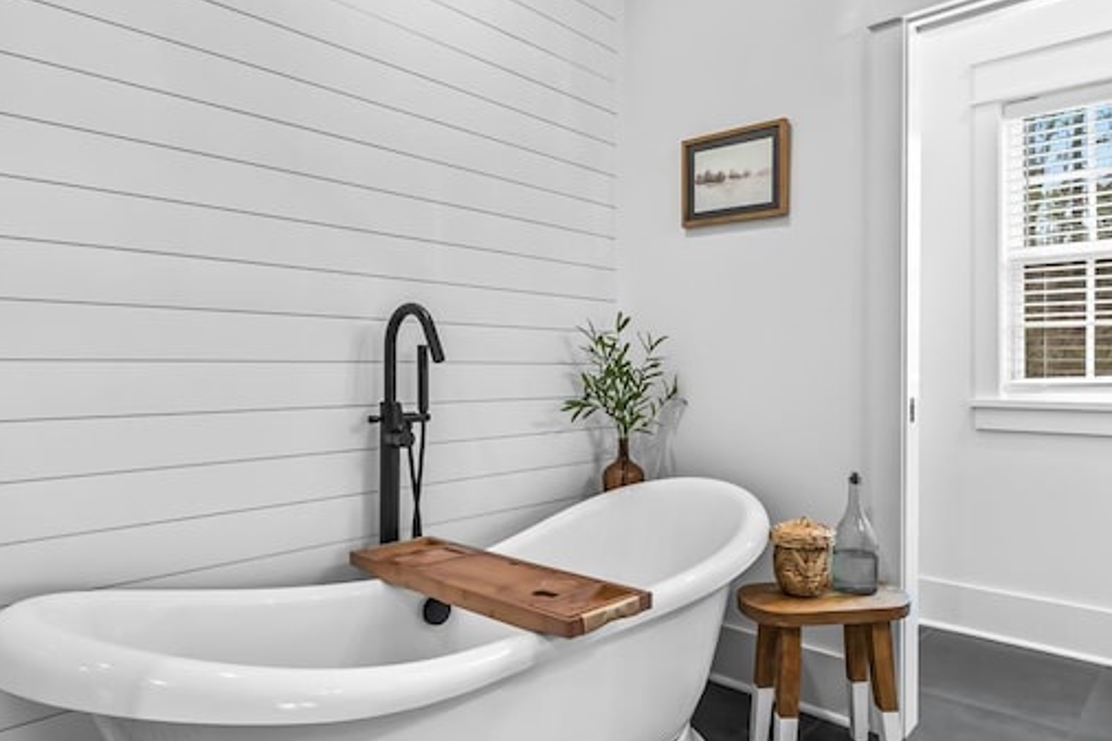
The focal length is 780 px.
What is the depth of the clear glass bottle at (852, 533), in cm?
214.1
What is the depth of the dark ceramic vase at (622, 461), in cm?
273.2
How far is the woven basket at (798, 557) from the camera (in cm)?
207.8
